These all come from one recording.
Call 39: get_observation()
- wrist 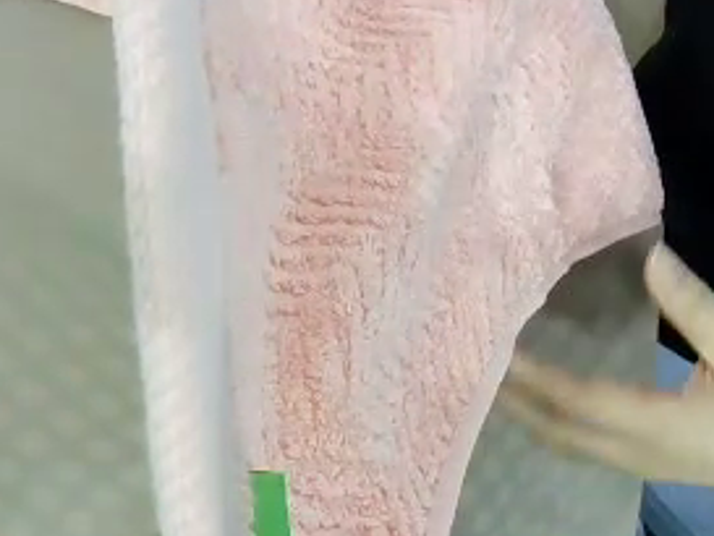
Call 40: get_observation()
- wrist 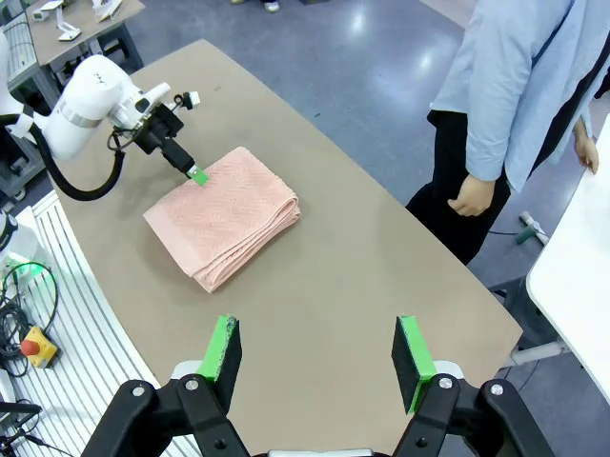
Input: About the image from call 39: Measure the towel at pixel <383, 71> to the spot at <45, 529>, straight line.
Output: 0.284 m
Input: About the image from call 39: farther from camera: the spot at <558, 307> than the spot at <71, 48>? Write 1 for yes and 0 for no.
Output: 1
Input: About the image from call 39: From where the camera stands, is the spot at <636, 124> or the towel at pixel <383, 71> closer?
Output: The towel at pixel <383, 71>
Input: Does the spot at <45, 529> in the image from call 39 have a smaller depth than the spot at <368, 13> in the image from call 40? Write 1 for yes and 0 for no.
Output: 1
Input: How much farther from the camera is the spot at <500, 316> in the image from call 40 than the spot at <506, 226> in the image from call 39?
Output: 0.234 m
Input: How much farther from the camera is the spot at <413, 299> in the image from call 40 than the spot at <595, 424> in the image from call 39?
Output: 0.209 m
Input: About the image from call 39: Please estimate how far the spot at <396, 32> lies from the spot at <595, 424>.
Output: 0.194 m
